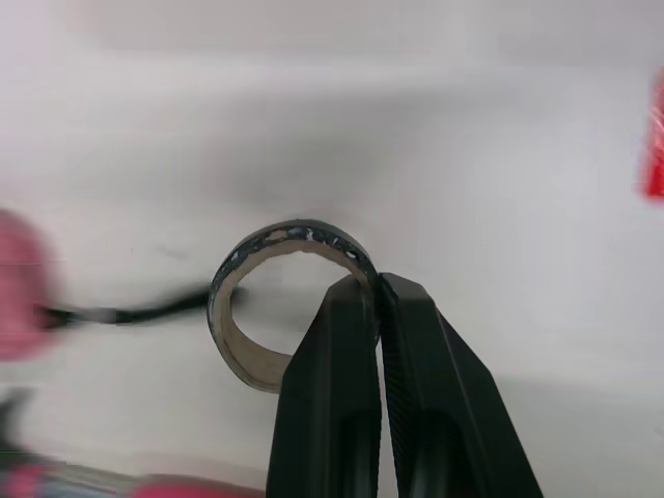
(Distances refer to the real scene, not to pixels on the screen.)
**Question:** Tell me how far it is between the spot at x=42, y=217 and the spot at x=47, y=348.
**Answer:** My estimate is 4.8cm.

**Question:** If you measured from the camera, would the spot at x=351, y=340 or the spot at x=42, y=217 be closer?
**Answer:** The spot at x=351, y=340 is the nearer one.

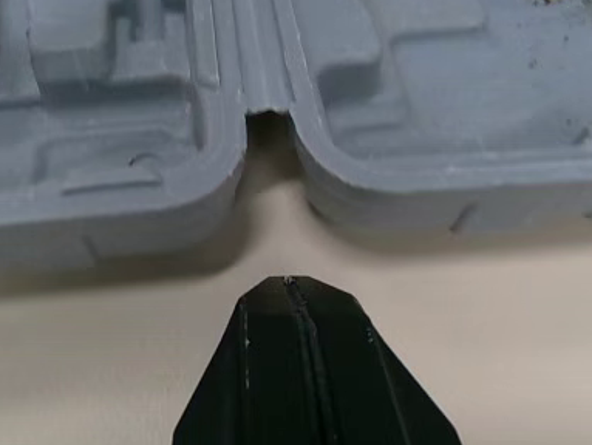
**Question:** Tell me how far it is between the spot at x=161, y=10 and the spot at x=486, y=132.
**Answer:** My estimate is 7.3cm.

